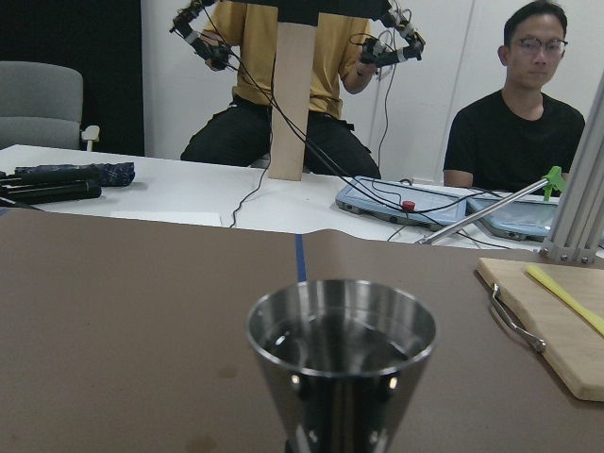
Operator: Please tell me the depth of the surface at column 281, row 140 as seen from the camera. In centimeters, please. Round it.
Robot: 118 centimeters from the camera.
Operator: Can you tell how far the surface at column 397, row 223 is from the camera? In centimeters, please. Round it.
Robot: About 100 centimeters.
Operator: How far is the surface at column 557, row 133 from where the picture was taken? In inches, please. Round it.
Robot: The depth is 58 inches.
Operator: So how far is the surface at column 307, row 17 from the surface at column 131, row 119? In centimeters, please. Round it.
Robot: Straight line: 147 centimeters.
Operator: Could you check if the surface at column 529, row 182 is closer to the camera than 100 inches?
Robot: yes
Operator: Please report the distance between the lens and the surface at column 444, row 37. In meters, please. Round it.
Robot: It's 2.33 meters away.
